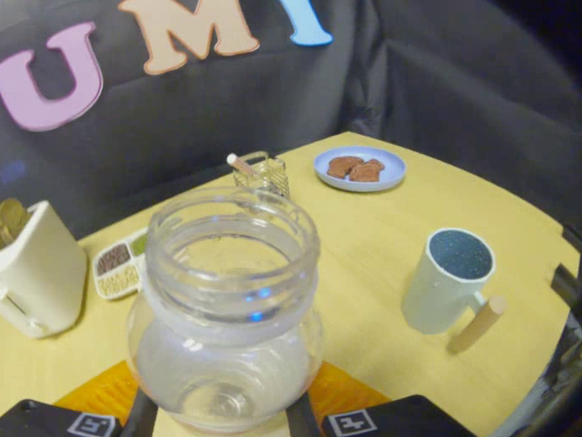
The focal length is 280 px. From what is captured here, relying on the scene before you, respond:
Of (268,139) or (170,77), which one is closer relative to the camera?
(170,77)

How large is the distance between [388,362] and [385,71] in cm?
119.2

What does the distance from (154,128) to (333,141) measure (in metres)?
0.514

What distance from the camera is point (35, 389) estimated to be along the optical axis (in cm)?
17.3

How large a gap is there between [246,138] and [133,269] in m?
0.559

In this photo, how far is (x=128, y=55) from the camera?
48.5 cm

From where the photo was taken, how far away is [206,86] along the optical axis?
64.7 centimetres

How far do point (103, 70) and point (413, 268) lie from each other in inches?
31.47

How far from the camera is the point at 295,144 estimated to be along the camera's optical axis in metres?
0.880

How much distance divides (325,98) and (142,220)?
736 mm

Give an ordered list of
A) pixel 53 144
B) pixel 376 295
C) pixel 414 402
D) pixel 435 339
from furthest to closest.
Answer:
1. pixel 53 144
2. pixel 376 295
3. pixel 435 339
4. pixel 414 402

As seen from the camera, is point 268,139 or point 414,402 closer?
point 414,402

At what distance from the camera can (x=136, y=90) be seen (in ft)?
1.793

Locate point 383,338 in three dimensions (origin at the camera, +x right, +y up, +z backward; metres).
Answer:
(0.112, -0.147, -0.270)

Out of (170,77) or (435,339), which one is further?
(170,77)

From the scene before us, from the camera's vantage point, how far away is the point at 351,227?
1.465ft

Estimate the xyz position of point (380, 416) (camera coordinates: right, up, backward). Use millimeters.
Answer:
(36, -73, -66)

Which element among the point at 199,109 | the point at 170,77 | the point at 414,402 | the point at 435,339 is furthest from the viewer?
the point at 199,109

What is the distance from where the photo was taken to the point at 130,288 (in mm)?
342

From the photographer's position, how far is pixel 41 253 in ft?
0.845

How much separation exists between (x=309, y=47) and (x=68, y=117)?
765 mm

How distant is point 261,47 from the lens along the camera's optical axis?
2.226ft

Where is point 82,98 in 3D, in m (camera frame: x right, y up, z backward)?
(-0.475, 0.365, -0.470)
